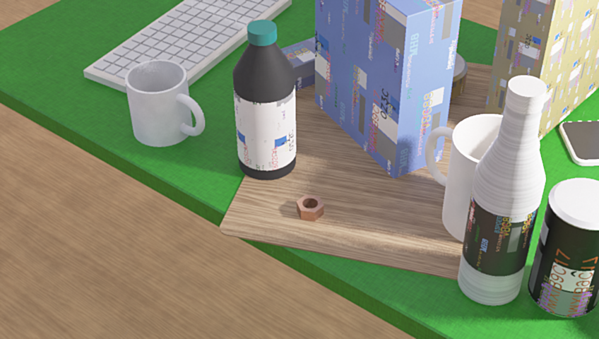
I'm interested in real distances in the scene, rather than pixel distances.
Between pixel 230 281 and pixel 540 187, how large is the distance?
1.285m

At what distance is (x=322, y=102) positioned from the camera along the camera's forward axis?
3.429 feet

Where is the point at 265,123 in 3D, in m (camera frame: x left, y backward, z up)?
(0.036, -0.899, 0.049)

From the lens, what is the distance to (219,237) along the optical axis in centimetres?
204.6

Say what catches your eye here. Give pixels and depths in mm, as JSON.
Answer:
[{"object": "keyboard", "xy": [186, 38], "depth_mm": 1154}, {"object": "nut", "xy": [310, 203], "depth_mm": 913}]

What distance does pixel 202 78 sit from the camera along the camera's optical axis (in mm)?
1111

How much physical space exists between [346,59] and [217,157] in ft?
0.609

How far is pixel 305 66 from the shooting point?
3.506 feet

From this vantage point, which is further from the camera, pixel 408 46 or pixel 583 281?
pixel 408 46

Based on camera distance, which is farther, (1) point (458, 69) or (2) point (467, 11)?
(2) point (467, 11)

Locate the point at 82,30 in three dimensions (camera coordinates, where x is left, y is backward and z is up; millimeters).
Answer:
(306, -1207, 197)

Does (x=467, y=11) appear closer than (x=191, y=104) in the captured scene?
No

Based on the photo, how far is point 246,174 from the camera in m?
0.957

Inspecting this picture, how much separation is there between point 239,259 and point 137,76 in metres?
1.038

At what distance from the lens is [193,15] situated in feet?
3.945

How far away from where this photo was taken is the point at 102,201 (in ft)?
7.048

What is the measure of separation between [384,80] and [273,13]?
36.9 cm

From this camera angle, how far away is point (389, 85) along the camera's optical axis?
35.07 inches
